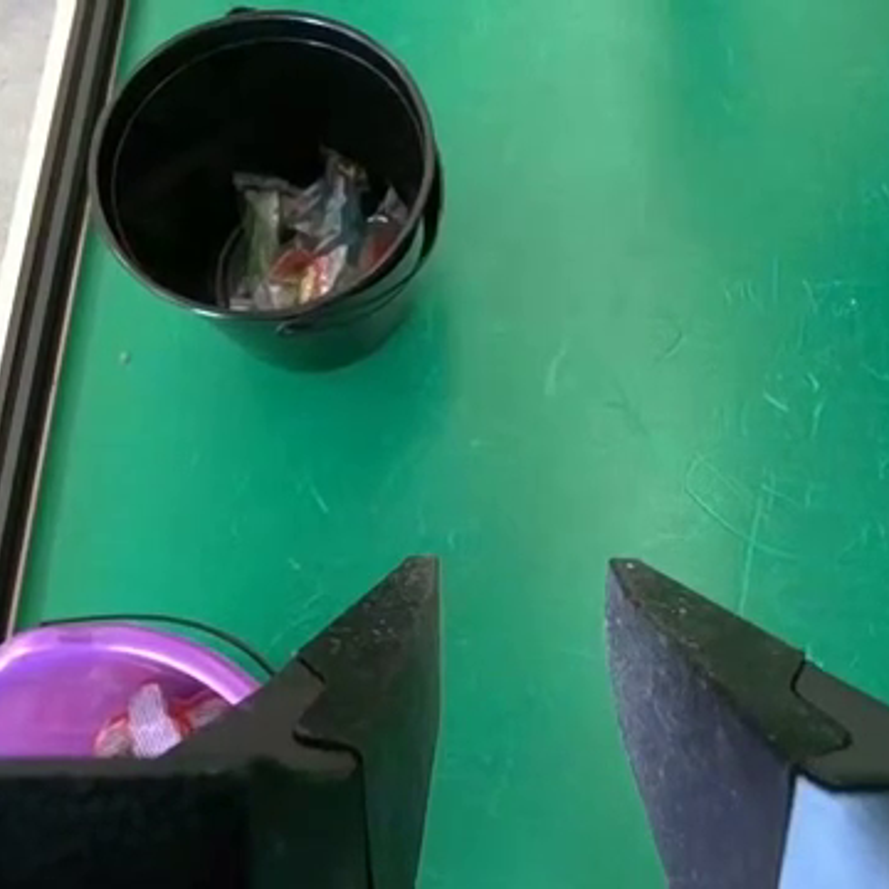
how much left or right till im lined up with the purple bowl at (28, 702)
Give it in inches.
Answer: For the purple bowl at (28, 702): 6.7 in to the left.
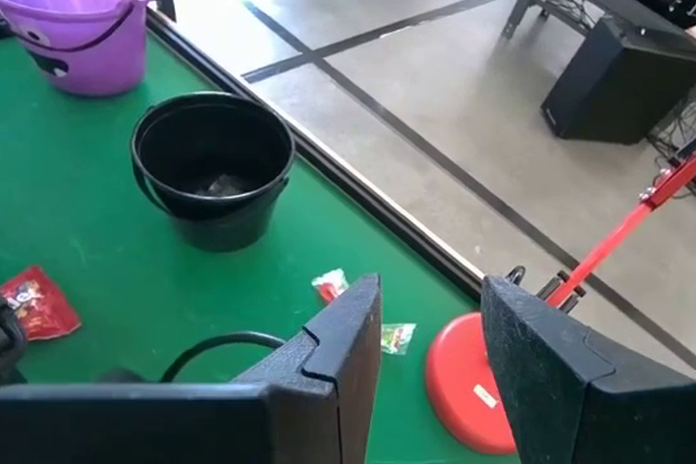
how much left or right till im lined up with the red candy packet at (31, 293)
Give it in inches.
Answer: For the red candy packet at (31, 293): 13.6 in to the left.
